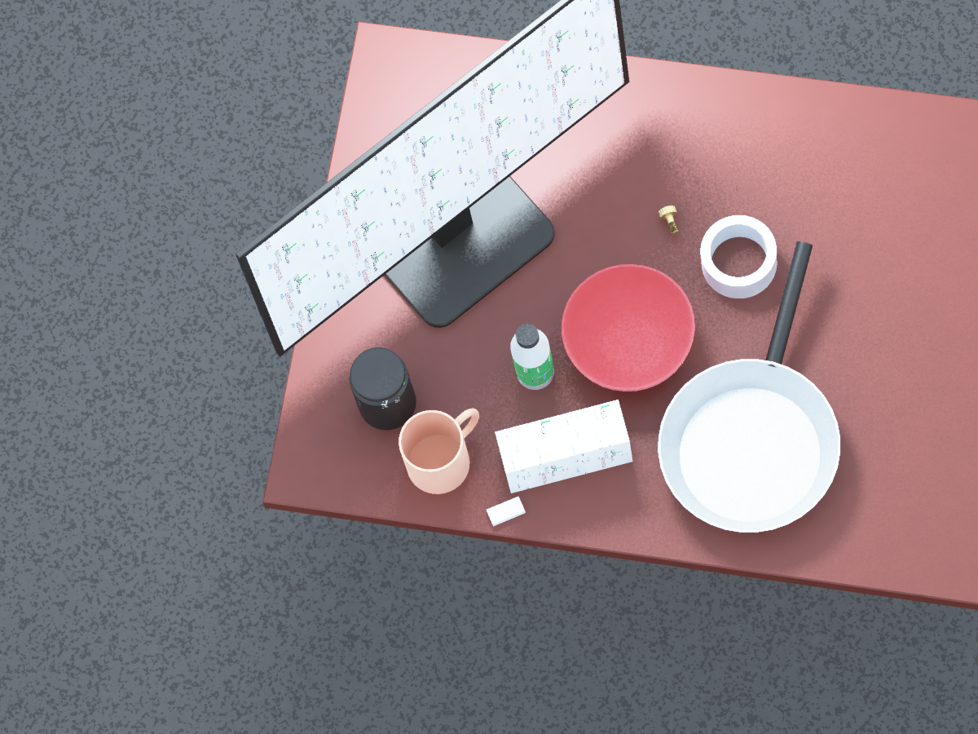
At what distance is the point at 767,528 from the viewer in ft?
16.453

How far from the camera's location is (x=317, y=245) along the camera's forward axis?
16.021 feet

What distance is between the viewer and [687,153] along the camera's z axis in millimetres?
5244

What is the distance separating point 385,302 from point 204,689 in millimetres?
850

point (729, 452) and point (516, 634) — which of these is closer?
point (729, 452)

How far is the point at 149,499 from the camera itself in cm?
587.6

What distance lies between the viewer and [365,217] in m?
4.920

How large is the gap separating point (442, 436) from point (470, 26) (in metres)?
1.143

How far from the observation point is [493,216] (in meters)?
5.228

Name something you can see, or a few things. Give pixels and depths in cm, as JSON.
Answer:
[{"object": "pan", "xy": [752, 435], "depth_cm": 510.1}]

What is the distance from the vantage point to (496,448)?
513.0 centimetres

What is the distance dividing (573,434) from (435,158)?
1.351ft

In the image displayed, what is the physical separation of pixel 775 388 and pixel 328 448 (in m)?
0.604

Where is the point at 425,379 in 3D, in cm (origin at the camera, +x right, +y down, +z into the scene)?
(-8.6, 1.7, 517.0)

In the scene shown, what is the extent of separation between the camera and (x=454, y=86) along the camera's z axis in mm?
4797

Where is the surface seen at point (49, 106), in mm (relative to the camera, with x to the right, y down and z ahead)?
(-699, -414, 6105)

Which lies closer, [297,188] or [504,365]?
[504,365]

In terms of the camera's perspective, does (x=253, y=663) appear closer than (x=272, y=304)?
No
